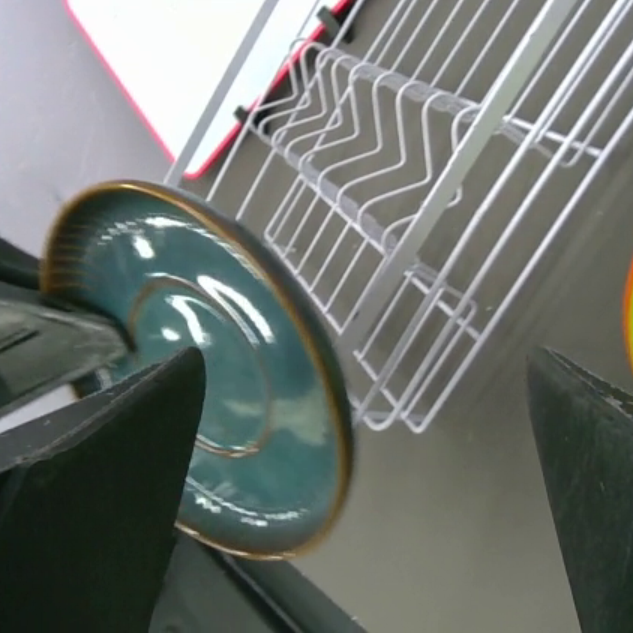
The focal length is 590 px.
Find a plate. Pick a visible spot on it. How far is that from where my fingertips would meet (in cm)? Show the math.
Where the fingertips would meet: at (364, 358), depth ≈ 14.9 cm
Plate: at (141, 254), depth ≈ 19.5 cm
Ahead = object depth − fingertip depth = 19.5 − 14.9 = 4.6 cm
Right of the fingertips ≈ -7.5 cm
Down from the fingertips ≈ -2.8 cm
Straight-line distance = √(ahead² + right² + down²) = √(4.6² + (-7.5)² + (-2.8)²) = 9.2 cm
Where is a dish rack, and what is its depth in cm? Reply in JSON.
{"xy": [434, 146], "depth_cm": 41.9}
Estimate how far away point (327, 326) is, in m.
0.441
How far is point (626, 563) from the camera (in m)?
0.092
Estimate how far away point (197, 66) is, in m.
0.661
